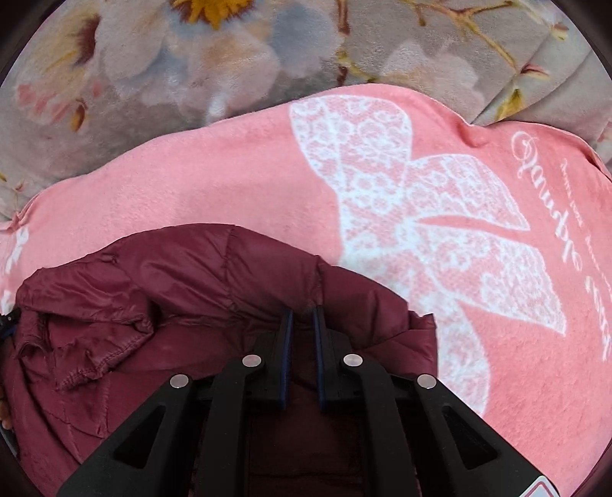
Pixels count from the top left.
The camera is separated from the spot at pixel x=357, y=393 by 68 mm.
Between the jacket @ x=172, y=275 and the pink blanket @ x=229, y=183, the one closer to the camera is the jacket.
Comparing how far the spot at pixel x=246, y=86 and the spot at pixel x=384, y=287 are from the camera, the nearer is the spot at pixel x=384, y=287.
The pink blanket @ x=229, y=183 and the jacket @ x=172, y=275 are 79 mm apart.
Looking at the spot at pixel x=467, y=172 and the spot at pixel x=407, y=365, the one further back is the spot at pixel x=467, y=172.
